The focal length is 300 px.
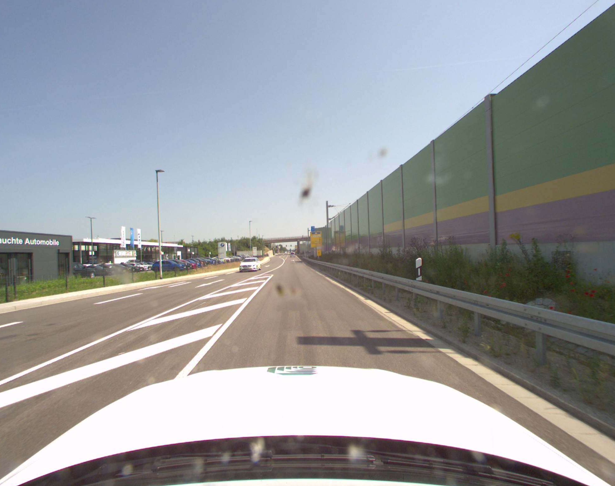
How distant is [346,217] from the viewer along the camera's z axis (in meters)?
34.1

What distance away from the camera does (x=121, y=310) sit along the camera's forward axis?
8902mm

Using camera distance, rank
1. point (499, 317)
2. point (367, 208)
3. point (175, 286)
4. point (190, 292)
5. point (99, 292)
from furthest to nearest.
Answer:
1. point (367, 208)
2. point (175, 286)
3. point (99, 292)
4. point (190, 292)
5. point (499, 317)

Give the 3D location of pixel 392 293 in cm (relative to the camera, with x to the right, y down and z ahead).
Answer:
(298, 180, 1103)

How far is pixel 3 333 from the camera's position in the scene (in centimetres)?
635

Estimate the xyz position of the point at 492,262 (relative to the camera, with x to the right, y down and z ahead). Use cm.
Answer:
(485, 52, 838)

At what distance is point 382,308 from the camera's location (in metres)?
8.50

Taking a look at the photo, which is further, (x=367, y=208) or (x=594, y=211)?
(x=367, y=208)

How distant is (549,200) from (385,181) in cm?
1292

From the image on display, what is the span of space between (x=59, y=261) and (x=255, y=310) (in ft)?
85.0

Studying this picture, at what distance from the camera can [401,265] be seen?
1380 cm

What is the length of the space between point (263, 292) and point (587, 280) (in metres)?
9.28

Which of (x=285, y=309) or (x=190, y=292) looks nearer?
(x=285, y=309)

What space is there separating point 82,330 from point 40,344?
3.14 feet

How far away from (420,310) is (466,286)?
2.04 meters

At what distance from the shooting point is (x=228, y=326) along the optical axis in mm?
6207

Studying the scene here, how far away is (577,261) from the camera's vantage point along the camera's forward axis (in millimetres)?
7157

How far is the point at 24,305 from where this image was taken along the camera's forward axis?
1082cm

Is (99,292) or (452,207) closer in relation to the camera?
(452,207)

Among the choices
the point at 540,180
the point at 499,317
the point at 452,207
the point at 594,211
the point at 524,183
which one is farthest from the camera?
the point at 452,207

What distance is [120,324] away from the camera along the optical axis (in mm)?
6800

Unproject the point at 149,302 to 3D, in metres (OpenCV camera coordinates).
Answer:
(-5.62, 2.09, 10.33)

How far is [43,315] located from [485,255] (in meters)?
13.3
